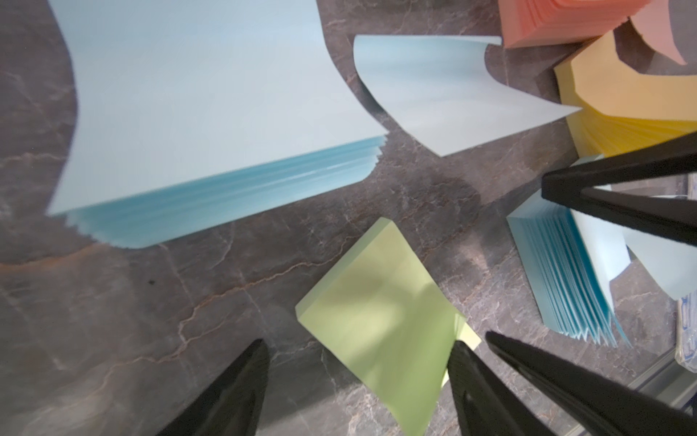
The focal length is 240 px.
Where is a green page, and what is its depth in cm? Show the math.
Location: (376, 311)
Endpoints: (352, 372), (439, 290)
Size in the image = sqrt((439 - 352)^2 + (372 - 290)^2) = 120 px
Physical size ≈ 5.1 cm
Distance from the camera = focal length * physical size / size in the image = 240 * 5.1 / 120 = 10.2 cm
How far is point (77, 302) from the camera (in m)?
0.08
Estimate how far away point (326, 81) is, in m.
0.09
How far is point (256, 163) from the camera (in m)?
0.06
